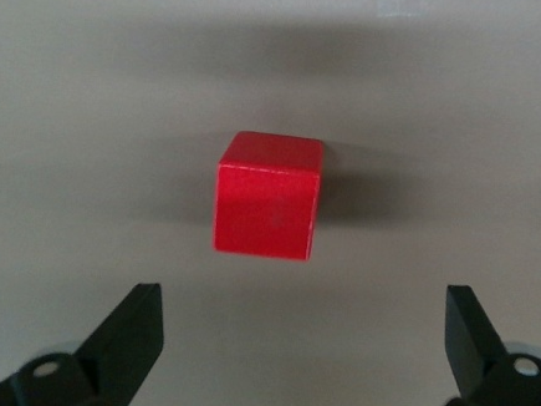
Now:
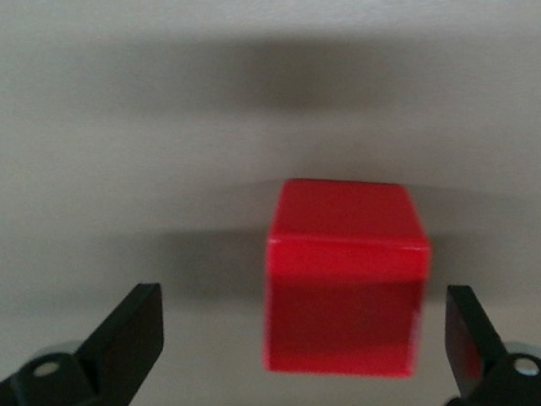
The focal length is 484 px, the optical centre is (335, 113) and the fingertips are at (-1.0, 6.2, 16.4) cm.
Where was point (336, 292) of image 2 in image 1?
[261, 201]
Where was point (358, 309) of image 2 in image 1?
[276, 213]
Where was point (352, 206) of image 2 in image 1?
[280, 149]
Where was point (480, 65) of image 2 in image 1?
[376, 58]
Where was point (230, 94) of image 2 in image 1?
[198, 64]
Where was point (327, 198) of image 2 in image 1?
[264, 144]
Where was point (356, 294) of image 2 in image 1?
[274, 203]
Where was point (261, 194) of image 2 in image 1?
[220, 140]
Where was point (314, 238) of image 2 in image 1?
[248, 165]
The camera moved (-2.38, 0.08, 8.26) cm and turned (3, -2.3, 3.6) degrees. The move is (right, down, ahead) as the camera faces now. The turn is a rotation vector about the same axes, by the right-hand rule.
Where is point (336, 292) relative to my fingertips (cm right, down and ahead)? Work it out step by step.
Match in image 1: (261, 201)
Lens distortion: small
Corrected for the turn = (261, 201) rotated by (-3, 2.3, -3.6) degrees = (287, 231)
Shift in y = 231 - 292 = -61 px
Pixels from centre = 231 - 113 = 118 px
Depth = (focal length × move down - pixels from centre × move ahead) / shift = (484 × 0.08 - 118 × 8.26) / (-61) = (38.72 - 974.68) / (-61) = -935.96 / (-61) = 15.3 cm
Right of the camera = (x - centre x) × depth / focal length = (336 - 335) × 15.3 / 484 = 0.0 cm
Down from the camera = (y - centre y) × depth / focal length = (292 - 113) × 15.3 / 484 = 5.7 cm
From the fingertips = (right, down, depth) - fingertips = (0.0, 5.7, 15.3) - (-1.0, 6.2, 16.4) = (1.0, -0.5, -1.1) cm
Is that point where the fingertips would close? yes
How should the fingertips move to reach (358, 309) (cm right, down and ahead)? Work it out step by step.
Match in image 1: (276, 213)
Lens distortion: small
Corrected for the turn = (276, 213) rotated by (-3, 2.3, -3.6) degrees = (302, 242)
Shift in y = 242 - 309 = -67 px
Pixels from centre = 242 - 113 = 129 px
Depth = (focal length × move down - pixels from centre × move ahead) / shift = (484 × 0.08 - 129 × 8.26) / (-67) = (38.72 - 1065.54) / (-67) = -1026.82 / (-67) = 15.3 cm
Right of the camera = (x - centre x) × depth / focal length = (358 - 335) × 15.3 / 484 = 0.7 cm
Down from the camera = (y - centre y) × depth / focal length = (309 - 113) × 15.3 / 484 = 6.2 cm
From the fingertips = (right, down, depth) - fingertips = (0.7, 6.2, 15.3) - (-1.0, 6.2, 16.4) = (1.7, 0.0, -1.1) cm
Is that point where the fingertips would close? yes
